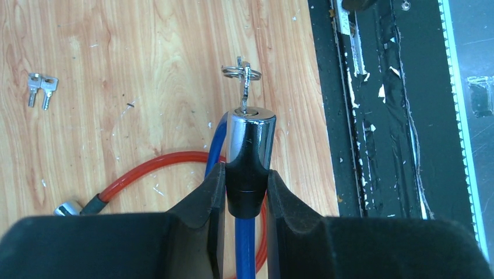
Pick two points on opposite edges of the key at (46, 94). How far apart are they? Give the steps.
Physical size ≈ 4.1 cm
Opposite edges: (44, 109), (50, 77)
Size in pixels = sqrt((50 - 44)^2 + (109 - 77)^2) = 33 px
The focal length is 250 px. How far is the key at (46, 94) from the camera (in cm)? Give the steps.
Distance from the camera = focal length * physical size / size in pixels = 250 * 4.1 / 33 = 31.1 cm
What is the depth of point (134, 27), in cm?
30.8
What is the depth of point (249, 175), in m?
0.126
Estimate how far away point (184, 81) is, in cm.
30.4
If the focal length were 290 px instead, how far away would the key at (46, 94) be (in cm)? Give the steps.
Distance from the camera = focal length * physical size / size in pixels = 290 * 4.1 / 33 = 36.0 cm
